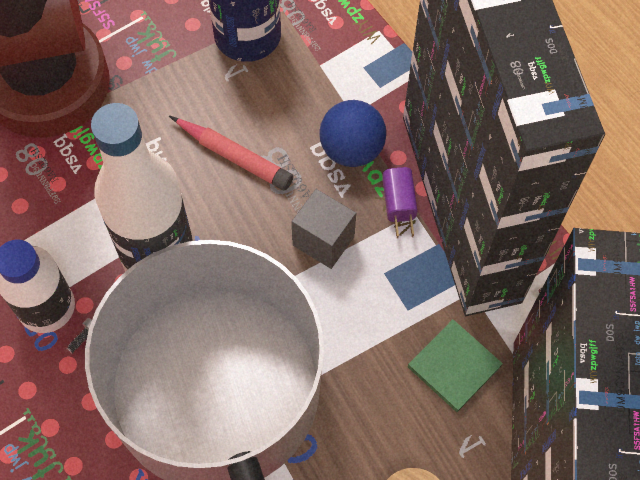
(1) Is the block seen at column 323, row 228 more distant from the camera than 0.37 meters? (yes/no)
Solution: yes
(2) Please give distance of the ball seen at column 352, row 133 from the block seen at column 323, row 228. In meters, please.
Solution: Somewhere around 0.087 meters.
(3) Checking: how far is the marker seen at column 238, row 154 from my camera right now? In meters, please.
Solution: 0.936 meters, roughly.
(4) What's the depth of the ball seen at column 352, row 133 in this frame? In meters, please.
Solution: About 0.901 meters from the camera.
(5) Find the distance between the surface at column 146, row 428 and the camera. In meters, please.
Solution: Approximately 0.851 meters.
